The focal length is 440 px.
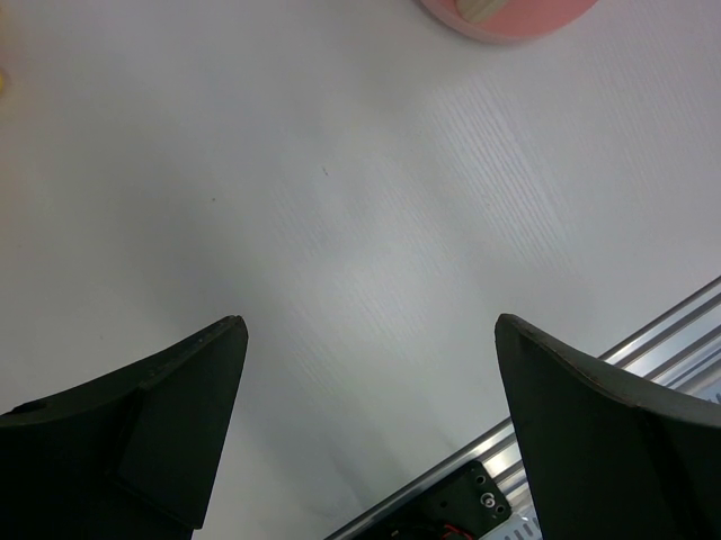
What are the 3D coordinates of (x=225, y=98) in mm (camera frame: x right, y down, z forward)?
(-101, -124, 314)

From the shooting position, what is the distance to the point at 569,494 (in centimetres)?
9.4

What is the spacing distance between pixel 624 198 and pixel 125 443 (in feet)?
1.34

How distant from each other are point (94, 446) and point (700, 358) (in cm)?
50.9

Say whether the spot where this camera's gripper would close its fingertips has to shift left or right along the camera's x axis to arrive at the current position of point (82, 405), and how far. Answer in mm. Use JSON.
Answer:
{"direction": "left", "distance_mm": 49}

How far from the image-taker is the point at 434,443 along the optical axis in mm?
395

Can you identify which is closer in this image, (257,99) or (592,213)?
(257,99)

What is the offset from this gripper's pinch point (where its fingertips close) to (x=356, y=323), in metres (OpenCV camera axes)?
(-0.009, 0.024, 0.213)

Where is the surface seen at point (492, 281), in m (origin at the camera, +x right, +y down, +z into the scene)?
(0.107, 0.009, 0.372)

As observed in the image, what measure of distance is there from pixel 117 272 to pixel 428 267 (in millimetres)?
240

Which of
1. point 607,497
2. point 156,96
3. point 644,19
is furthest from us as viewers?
point 644,19

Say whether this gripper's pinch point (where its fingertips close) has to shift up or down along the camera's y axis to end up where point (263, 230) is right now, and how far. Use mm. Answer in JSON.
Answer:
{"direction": "up", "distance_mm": 50}

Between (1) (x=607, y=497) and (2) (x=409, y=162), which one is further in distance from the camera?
(2) (x=409, y=162)

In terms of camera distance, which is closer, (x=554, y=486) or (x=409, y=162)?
(x=554, y=486)

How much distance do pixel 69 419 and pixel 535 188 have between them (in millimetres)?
360

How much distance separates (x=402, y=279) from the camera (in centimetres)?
36.0

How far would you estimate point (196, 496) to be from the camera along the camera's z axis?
109 millimetres

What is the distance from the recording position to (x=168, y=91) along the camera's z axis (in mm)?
308

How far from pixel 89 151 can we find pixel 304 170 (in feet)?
0.50

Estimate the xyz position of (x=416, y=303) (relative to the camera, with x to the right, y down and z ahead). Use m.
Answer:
(0.041, 0.027, 0.366)

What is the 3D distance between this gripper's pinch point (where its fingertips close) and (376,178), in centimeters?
21.2

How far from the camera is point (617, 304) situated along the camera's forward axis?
0.39 metres

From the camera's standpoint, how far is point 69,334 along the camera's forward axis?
1.084 ft

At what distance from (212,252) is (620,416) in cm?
30.8

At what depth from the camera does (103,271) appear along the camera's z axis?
0.33m

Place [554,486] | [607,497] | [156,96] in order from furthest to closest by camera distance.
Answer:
1. [156,96]
2. [554,486]
3. [607,497]

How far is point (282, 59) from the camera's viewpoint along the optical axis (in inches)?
12.36
